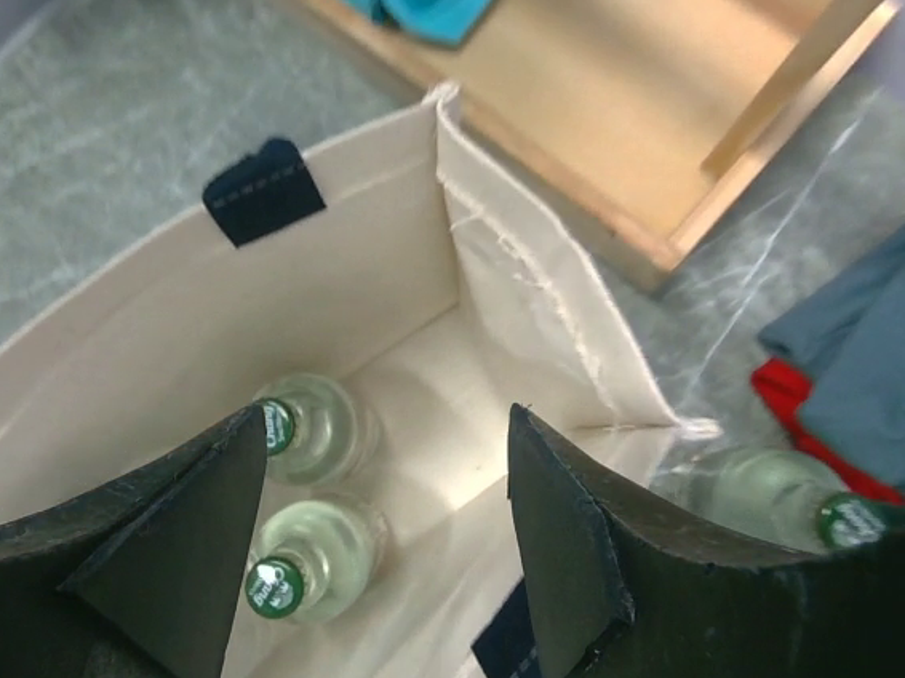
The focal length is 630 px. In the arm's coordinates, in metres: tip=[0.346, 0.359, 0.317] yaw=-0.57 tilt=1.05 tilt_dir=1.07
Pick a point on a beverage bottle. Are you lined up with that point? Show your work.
Beverage bottle: pixel (779, 496)
Going straight down, the gripper lands at: (450, 442)
Gap right in the image: about 0.160 m
Gap up in the image: about -0.028 m
Image right, in the arm's axes = (cos(yaw), sin(yaw)) = (cos(-0.57), sin(-0.57)) = (0.842, -0.540)
Image up, in the arm's axes = (-sin(yaw), cos(yaw)) = (0.540, 0.842)
Move = gap right * image right + gap up * image up = 0.160 * (0.842, -0.540) + (-0.028) * (0.540, 0.842) = (0.120, -0.110) m
Target = tip + move = (0.346, 0.359) + (0.120, -0.110) = (0.466, 0.249) m
Distance to move = sqrt(0.120^2 + (-0.110)^2) = 0.163 m
Lined up (within 0.02 m)? 0.163 >= 0.02, so no
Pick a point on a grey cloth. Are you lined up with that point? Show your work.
Grey cloth: pixel (843, 336)
Going straight down, the gripper lands at: (450, 442)
Gap right in the image: about 0.249 m
Gap up in the image: about 0.065 m
Image right, in the arm's axes = (cos(yaw), sin(yaw)) = (cos(-0.57), sin(-0.57)) = (0.842, -0.540)
Image up, in the arm's axes = (-sin(yaw), cos(yaw)) = (0.540, 0.842)
Move = gap right * image right + gap up * image up = 0.249 * (0.842, -0.540) + 0.065 * (0.540, 0.842) = (0.245, -0.080) m
Target = tip + move = (0.346, 0.359) + (0.245, -0.080) = (0.591, 0.279) m
Distance to move = sqrt(0.245^2 + (-0.080)^2) = 0.258 m
Lined up (within 0.02 m)? 0.258 >= 0.02, so no
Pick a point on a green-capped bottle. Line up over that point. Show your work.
Green-capped bottle: pixel (317, 554)
Going straight down, the gripper lands at: (450, 442)
Gap right in the image: about -0.060 m
Gap up in the image: about -0.058 m
Image right, in the arm's axes = (cos(yaw), sin(yaw)) = (cos(-0.57), sin(-0.57)) = (0.842, -0.540)
Image up, in the arm's axes = (-sin(yaw), cos(yaw)) = (0.540, 0.842)
Move = gap right * image right + gap up * image up = -0.060 * (0.842, -0.540) + (-0.058) * (0.540, 0.842) = (-0.082, -0.016) m
Target = tip + move = (0.346, 0.359) + (-0.082, -0.016) = (0.264, 0.343) m
Distance to move = sqrt((-0.082)^2 + (-0.016)^2) = 0.084 m
Lined up before the move (within 0.02 m)? 0.084 >= 0.02, so no
